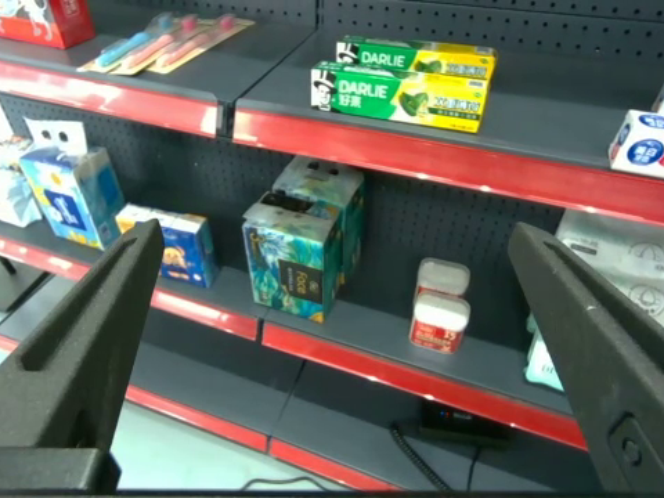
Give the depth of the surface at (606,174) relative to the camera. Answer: 0.432 metres
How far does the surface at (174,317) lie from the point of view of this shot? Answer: 1.165 metres
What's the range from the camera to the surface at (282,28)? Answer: 0.707 metres
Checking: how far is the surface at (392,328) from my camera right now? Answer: 0.770 metres
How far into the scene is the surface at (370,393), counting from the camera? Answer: 1.050 metres
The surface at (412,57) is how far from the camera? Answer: 0.542 metres
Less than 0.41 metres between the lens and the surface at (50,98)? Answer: No
